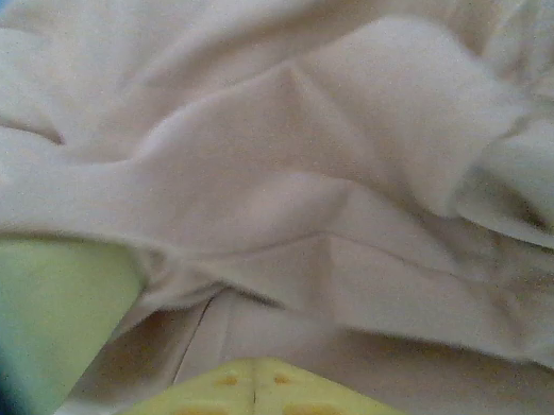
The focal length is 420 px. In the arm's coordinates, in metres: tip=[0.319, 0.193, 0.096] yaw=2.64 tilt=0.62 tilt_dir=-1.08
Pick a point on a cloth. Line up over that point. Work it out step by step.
Cloth: at (350, 150)
Going straight down, the gripper lands at: (315, 329)
Gap right in the picture ≈ 0.006 m
Gap up in the picture ≈ 0.051 m
Picture right, in the arm's axes = (cos(yaw), sin(yaw)) = (cos(2.64), sin(2.64)) = (-0.877, 0.481)
Picture up, in the arm's axes = (-sin(yaw), cos(yaw)) = (-0.481, -0.877)
Move = gap right · picture right + gap up · picture up = 0.006 · (-0.877, 0.481) + 0.051 · (-0.481, -0.877) = (-0.030, -0.042) m
New position = tip + move = (0.319, 0.193) + (-0.030, -0.042) = (0.289, 0.151) m
Distance to move = √((-0.030)² + (-0.042)²) = 0.052 m
Lined up already (within 0.02 m)? 0.052 ≥ 0.02, so no
